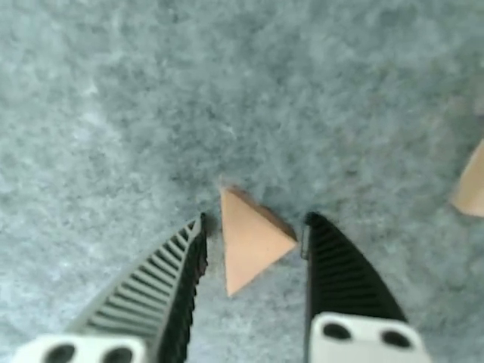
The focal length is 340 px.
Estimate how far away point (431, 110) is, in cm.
10.3
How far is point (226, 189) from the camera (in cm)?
11.2
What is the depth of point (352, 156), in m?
0.109
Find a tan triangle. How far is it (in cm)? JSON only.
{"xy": [254, 242], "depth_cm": 11.8}
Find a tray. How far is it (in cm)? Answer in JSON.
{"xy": [472, 181], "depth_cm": 11.1}
